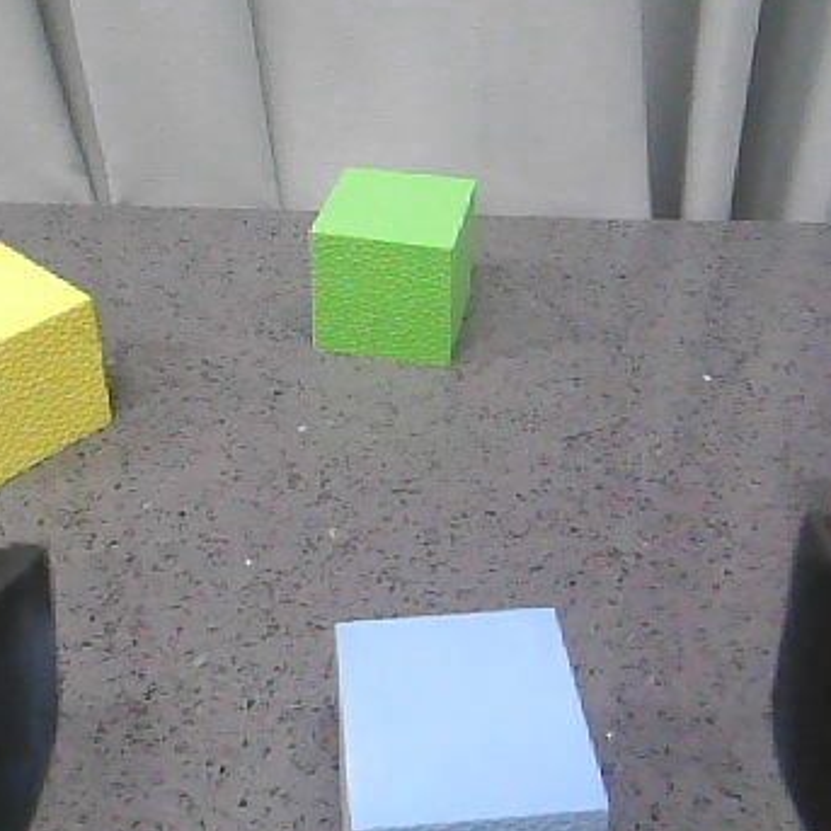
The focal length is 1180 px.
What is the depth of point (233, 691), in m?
0.371
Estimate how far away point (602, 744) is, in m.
0.358
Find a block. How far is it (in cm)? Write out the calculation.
Position in the image: (473, 793)
Edge pixels: (344, 794), (600, 777)
Apparent size = sqrt((600 - 344)**2 + (794 - 777)**2) = 257 px
True size ~ 6.0 cm
Depth = focal length * true size / apparent size = 1180 * 6.0 / 257 = 27.5 cm
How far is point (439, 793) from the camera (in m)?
0.276
